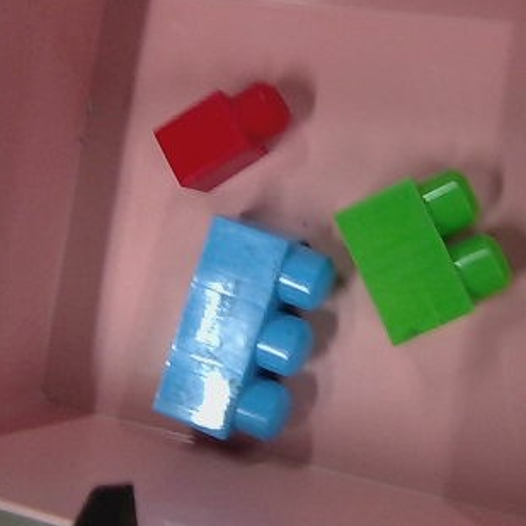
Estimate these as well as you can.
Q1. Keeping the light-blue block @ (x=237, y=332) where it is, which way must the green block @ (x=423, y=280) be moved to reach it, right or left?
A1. left

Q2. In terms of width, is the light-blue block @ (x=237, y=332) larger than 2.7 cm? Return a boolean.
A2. True

